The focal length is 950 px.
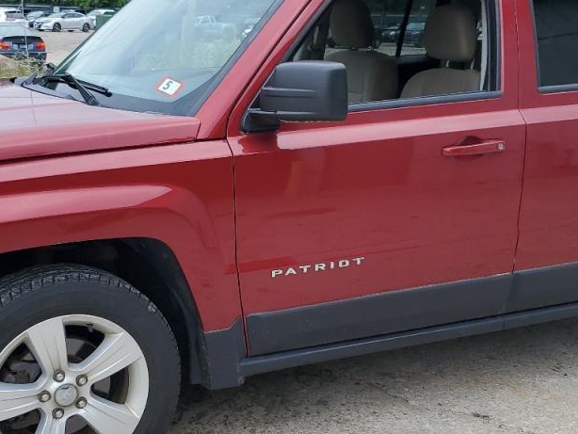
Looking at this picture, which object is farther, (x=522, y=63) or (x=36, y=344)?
(x=522, y=63)

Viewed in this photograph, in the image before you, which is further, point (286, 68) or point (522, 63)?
point (522, 63)

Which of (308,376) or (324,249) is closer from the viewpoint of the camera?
(324,249)

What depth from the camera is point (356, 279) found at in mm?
3538

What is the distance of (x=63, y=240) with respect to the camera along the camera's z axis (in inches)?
117

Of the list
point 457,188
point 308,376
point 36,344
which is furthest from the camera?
point 308,376

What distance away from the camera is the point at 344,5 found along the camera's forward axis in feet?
13.2

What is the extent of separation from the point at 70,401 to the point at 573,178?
2.18 metres

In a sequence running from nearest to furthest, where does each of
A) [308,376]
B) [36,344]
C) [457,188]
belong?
[36,344] → [457,188] → [308,376]

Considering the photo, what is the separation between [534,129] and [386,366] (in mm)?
1362

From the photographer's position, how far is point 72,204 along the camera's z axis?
2978 millimetres

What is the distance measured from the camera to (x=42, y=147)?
300 cm

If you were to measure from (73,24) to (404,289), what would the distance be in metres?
47.5

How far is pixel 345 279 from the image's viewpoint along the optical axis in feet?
11.5

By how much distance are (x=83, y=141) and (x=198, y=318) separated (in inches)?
28.9

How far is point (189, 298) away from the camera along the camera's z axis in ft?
10.8

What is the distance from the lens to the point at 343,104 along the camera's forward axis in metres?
3.13

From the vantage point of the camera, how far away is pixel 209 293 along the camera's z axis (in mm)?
3275

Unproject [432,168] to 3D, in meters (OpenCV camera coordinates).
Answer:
(0.54, -0.18, 3.58)

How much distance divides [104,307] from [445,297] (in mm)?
1402

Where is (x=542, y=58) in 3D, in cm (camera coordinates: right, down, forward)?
(103, -64, 386)

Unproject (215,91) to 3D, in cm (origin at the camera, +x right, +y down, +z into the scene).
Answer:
(-26, -44, 331)

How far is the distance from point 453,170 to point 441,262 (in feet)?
1.18
